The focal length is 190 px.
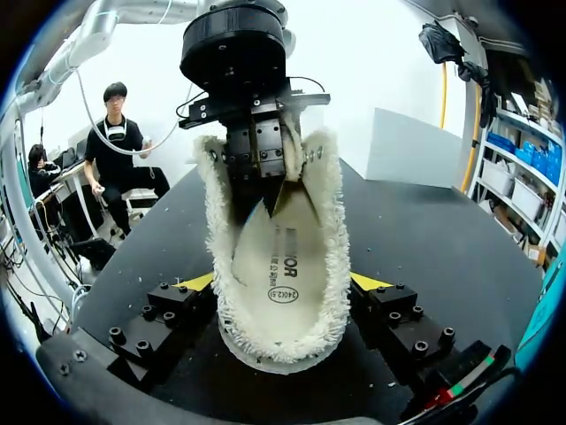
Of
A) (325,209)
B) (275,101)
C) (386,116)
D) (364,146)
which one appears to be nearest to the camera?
(325,209)

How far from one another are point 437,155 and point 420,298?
14.25 inches

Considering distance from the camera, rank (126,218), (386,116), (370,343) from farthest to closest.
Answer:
(126,218)
(386,116)
(370,343)

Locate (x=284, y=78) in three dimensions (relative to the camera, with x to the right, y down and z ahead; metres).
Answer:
(0.001, -0.106, 0.125)

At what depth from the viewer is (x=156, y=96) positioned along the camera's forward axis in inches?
44.37

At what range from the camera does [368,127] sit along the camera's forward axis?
300 millimetres

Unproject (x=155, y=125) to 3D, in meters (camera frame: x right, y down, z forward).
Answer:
(-1.157, -0.763, 1.274)

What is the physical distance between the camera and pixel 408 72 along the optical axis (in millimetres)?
1048

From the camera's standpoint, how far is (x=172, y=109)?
1.23 metres

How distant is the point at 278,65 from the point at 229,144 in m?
0.08

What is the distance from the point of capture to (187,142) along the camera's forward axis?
4.744 feet

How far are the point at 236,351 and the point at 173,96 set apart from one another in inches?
68.78

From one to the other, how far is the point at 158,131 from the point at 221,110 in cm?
171.7

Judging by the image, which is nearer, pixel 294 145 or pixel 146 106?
pixel 294 145

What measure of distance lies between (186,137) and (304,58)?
47.53 inches

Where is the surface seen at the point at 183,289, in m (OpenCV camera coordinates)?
(-0.046, 0.037, 0.072)

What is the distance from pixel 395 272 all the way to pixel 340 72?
5.175 ft

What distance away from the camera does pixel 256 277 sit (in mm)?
107

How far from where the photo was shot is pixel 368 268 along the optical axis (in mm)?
145

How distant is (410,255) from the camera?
0.509ft

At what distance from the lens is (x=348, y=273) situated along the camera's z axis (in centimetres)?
8.3

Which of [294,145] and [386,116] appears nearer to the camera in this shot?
[294,145]

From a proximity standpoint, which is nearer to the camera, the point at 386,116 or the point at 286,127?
the point at 286,127
